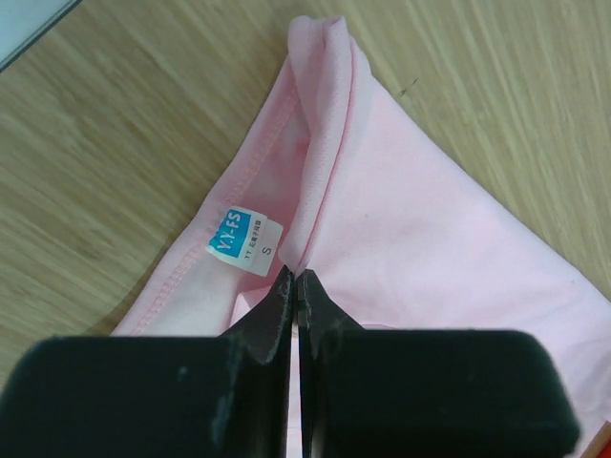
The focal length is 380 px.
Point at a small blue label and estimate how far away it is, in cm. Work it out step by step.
Pixel: (230, 238)
Edges: (222, 252), (241, 212)
Span in pixels = √((241 − 222)² + (252 − 212)²) = 44 px
Physical span ≈ 2.0 cm
Distance from the camera = focal length × physical span ÷ span in pixels = 380 × 2.0 ÷ 44 = 17.3 cm
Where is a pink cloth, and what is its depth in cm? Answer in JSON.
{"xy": [406, 242], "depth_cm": 21.7}
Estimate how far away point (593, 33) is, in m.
0.233
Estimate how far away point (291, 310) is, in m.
0.107
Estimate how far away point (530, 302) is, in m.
0.292
